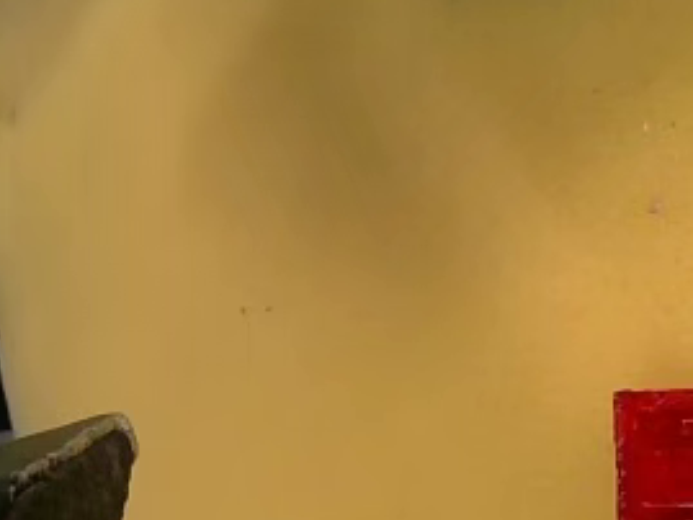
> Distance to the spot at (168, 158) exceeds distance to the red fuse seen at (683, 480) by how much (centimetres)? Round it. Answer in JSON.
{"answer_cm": 10}
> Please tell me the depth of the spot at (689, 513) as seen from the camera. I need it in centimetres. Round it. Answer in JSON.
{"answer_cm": 10}
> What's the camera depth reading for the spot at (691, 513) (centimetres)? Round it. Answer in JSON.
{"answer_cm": 10}
